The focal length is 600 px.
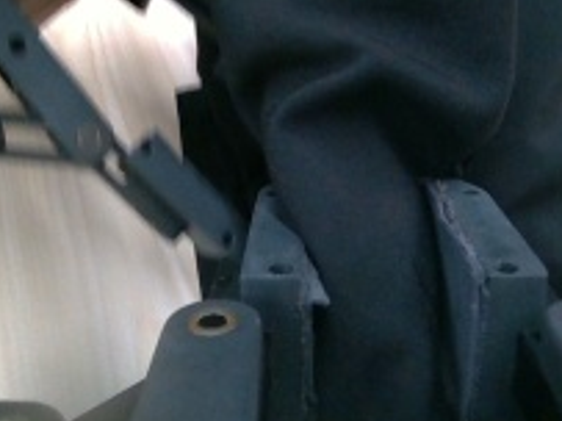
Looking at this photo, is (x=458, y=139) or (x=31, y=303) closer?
(x=458, y=139)

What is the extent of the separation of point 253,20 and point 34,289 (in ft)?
0.43

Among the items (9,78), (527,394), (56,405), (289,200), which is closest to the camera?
(527,394)

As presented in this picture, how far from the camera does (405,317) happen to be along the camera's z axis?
0.09m

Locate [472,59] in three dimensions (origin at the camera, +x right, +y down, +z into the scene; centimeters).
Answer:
(3.3, -2.6, 10.3)

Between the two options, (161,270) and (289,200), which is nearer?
(289,200)

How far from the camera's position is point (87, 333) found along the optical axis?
0.604 feet

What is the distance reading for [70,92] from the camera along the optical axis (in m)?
0.13

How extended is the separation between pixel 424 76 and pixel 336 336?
0.145ft

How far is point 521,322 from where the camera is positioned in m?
0.08

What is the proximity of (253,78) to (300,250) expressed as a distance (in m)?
0.04

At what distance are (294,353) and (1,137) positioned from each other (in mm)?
85

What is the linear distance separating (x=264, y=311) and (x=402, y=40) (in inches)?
2.03

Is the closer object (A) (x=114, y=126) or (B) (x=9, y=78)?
(B) (x=9, y=78)

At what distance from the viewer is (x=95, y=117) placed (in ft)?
0.42

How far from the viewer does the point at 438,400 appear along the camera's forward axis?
8.8 cm

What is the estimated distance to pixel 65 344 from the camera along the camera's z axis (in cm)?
18.4

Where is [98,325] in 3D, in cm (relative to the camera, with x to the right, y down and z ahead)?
(-5.4, 3.4, 18.5)

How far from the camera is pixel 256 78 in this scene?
0.11 meters

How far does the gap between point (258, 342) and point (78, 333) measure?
0.13 meters

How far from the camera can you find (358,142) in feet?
0.32

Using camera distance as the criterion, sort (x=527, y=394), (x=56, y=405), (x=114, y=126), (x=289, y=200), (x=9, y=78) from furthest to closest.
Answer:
1. (x=114, y=126)
2. (x=56, y=405)
3. (x=9, y=78)
4. (x=289, y=200)
5. (x=527, y=394)

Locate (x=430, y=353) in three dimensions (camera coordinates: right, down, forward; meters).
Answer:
(0.022, 0.021, 0.089)
